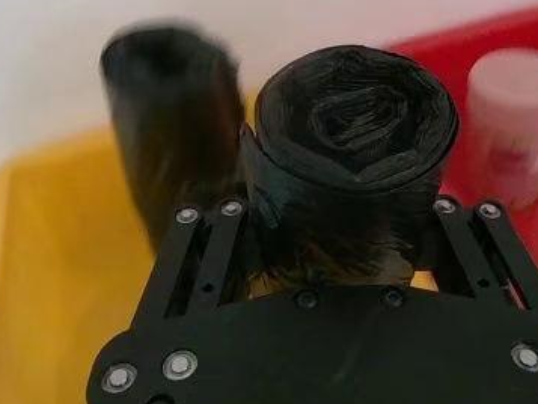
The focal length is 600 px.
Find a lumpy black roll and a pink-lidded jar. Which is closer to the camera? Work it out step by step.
Lumpy black roll: at (169, 77), depth ≈ 20.9 cm
Pink-lidded jar: at (517, 85), depth ≈ 31.7 cm
Comparison: 20.9 < 31.7
Closer: lumpy black roll
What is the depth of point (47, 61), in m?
0.308
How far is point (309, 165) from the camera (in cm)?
12.4
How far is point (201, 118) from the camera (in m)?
0.208
